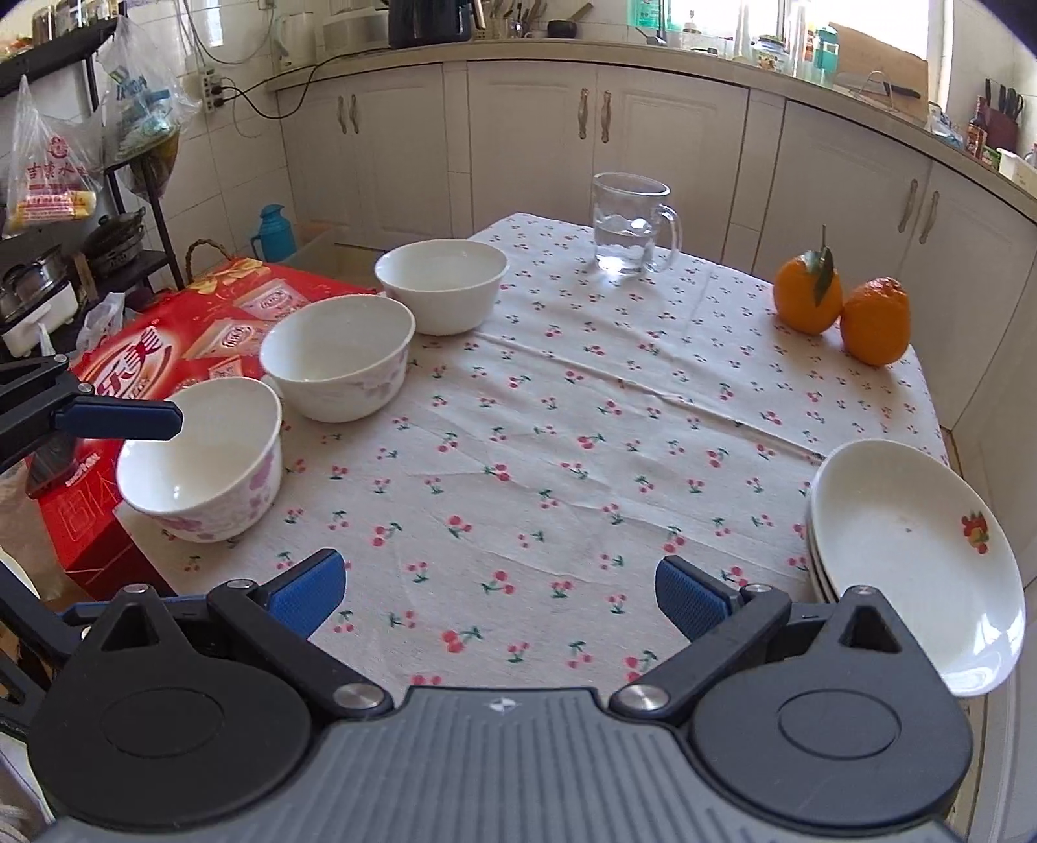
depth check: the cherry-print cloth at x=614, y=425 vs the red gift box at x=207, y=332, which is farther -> the red gift box
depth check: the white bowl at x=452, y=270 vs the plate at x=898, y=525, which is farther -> the white bowl
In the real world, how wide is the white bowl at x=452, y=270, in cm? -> 8.8 cm
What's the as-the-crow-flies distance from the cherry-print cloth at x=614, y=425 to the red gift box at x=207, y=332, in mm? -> 460 mm
